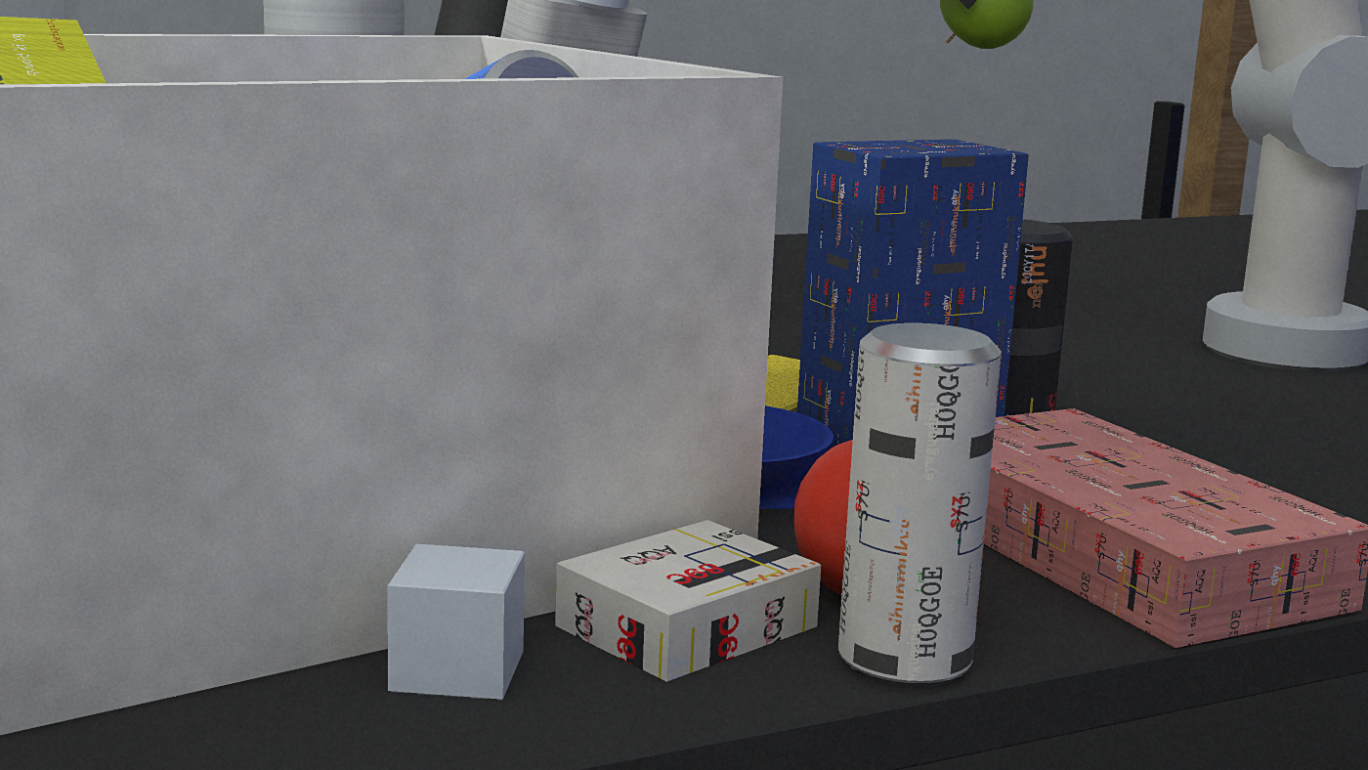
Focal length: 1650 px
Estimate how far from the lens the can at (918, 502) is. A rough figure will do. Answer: About 61 cm.
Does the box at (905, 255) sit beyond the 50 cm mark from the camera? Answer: Yes.
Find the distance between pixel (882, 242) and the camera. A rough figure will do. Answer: About 84 cm.
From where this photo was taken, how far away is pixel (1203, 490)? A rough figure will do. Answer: About 76 cm.
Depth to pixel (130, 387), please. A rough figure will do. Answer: About 56 cm.
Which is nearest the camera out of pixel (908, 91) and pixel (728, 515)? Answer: Pixel (728, 515).
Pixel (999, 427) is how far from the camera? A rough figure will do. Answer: About 84 cm.
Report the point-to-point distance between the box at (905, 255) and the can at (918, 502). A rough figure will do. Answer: About 26 cm.
